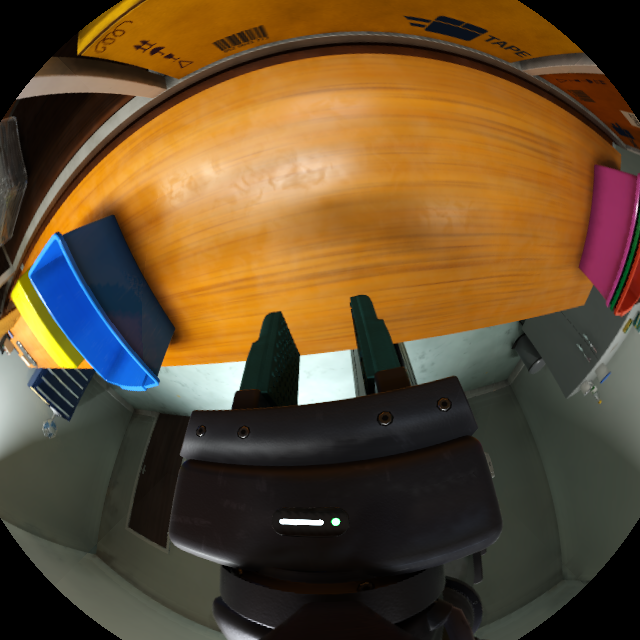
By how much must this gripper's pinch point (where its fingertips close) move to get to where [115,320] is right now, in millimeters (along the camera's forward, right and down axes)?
(119, -318, -4)

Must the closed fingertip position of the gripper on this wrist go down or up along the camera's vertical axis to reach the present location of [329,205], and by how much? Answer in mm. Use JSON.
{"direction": "up", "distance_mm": 156}

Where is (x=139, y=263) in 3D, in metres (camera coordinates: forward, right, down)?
(0.313, -0.330, -0.103)

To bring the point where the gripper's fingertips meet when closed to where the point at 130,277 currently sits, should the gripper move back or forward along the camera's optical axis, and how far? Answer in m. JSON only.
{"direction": "forward", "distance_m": 0.162}

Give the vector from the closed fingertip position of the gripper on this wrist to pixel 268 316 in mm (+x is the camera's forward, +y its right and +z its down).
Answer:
(-13, -29, -7)

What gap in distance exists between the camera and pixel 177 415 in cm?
274.0

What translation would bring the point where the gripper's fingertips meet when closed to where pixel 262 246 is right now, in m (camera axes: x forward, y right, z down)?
(0.179, -0.085, -0.112)

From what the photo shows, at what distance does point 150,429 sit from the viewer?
2556mm

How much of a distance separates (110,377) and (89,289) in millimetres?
283

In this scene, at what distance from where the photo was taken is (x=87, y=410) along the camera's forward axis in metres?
1.89

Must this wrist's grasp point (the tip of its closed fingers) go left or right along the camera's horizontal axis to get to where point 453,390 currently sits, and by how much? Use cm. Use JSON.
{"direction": "right", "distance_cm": 3.8}

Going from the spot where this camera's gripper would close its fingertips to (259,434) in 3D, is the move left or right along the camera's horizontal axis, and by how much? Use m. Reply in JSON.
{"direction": "left", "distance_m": 0.020}

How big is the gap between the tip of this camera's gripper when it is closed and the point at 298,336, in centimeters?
30.1

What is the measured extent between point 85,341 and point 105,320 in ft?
0.69

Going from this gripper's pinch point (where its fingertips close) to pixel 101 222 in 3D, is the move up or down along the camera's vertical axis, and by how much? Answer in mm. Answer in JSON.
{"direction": "up", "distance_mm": 161}

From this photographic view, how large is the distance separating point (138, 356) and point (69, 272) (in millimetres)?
279

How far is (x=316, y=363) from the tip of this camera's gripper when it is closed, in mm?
1746

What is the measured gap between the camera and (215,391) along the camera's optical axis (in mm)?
2193

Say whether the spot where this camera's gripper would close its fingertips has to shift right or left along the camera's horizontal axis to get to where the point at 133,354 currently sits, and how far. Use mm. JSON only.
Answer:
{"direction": "left", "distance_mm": 300}

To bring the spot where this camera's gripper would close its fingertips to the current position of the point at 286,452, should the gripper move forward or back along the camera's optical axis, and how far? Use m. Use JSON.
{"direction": "back", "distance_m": 0.076}
